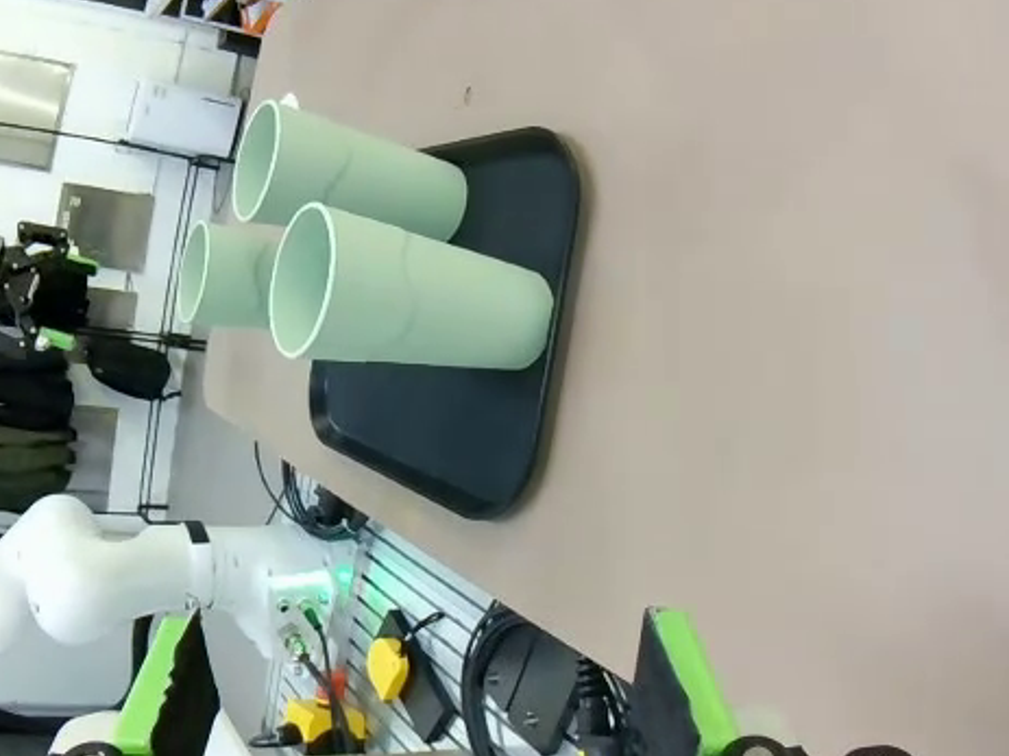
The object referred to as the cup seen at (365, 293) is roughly 16.9 centimeters long.
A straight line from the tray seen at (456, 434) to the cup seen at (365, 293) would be 18.8 centimeters long.
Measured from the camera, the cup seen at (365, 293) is 40.5 centimeters away.
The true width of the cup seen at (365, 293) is 7.2 centimeters.
